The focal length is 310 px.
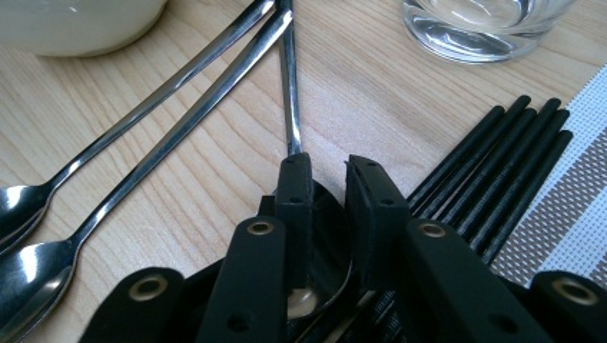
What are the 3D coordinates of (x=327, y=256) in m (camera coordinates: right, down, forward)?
(0.007, 0.024, 0.089)

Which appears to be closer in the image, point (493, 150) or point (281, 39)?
point (493, 150)

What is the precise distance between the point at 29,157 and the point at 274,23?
0.125m

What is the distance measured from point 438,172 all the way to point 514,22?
75 millimetres

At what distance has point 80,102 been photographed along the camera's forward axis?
0.471 ft

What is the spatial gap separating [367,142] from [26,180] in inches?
5.56

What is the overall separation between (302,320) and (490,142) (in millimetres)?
92

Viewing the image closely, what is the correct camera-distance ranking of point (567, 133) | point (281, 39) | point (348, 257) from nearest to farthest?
1. point (348, 257)
2. point (567, 133)
3. point (281, 39)

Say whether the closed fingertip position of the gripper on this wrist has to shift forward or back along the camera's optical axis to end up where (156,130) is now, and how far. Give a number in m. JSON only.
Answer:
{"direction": "forward", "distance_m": 0.021}

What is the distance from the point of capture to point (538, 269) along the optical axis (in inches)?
3.82

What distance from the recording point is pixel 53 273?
10.5 centimetres

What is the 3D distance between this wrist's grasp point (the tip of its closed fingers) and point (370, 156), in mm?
22

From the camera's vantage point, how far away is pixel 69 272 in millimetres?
107

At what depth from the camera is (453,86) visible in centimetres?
12.9

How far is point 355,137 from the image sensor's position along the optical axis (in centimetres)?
12.3

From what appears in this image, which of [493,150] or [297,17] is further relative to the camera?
[297,17]

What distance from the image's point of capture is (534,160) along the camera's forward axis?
4.26 inches

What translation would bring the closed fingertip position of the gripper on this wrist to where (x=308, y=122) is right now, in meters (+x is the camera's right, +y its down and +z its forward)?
(-0.006, -0.027, 0.016)

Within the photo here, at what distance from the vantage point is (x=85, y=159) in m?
0.130

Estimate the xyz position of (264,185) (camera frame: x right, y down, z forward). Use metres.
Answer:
(-0.015, 0.005, 0.118)

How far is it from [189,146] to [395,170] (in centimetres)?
8.3

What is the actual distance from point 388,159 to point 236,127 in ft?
0.205

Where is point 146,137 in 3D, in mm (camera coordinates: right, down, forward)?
(-66, -14, 132)

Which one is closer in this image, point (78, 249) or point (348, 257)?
point (348, 257)

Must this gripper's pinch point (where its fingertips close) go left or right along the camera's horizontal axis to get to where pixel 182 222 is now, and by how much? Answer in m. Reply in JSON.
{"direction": "left", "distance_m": 0.053}

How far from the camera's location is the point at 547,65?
12.9cm

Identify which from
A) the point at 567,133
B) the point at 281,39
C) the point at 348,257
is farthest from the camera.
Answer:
the point at 281,39
